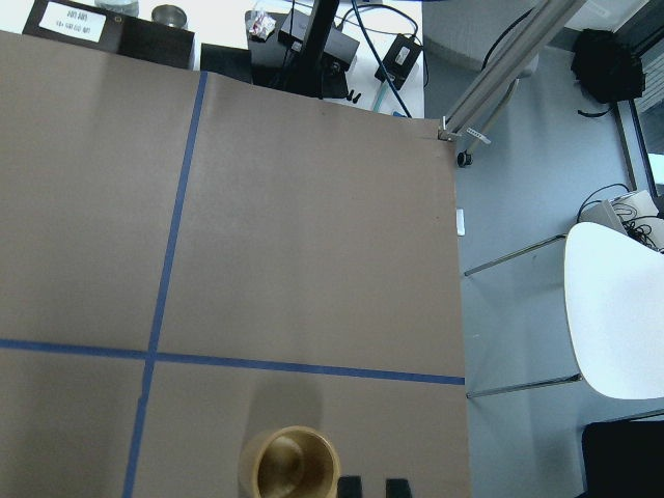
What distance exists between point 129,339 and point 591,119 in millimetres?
2161

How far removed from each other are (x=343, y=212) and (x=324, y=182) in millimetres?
52

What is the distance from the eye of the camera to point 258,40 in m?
0.839

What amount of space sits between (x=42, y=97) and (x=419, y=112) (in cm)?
60.0

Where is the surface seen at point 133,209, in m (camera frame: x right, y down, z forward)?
(-0.248, -0.048, 0.596)

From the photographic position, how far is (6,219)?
0.552 meters

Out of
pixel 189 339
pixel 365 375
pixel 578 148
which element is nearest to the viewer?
pixel 189 339

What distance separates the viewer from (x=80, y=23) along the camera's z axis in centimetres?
70.3

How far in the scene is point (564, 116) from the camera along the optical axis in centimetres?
204.8

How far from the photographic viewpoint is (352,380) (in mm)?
595

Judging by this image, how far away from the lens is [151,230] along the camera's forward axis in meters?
0.593

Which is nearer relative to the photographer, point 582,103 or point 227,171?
point 227,171

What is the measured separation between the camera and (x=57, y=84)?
624mm

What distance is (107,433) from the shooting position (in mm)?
508

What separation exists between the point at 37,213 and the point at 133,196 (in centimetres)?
10.7

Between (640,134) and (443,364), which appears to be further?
(640,134)

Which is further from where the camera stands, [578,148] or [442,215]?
[578,148]

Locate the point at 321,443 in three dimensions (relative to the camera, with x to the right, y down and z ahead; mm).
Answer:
(-12, 189, 463)

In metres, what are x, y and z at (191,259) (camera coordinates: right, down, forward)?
(-0.175, 0.015, 0.594)

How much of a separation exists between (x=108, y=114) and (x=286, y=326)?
363 mm

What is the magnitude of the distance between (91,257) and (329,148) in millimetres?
347

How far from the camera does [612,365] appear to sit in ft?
3.343

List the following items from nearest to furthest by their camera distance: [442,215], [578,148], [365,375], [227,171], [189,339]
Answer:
[189,339]
[365,375]
[227,171]
[442,215]
[578,148]
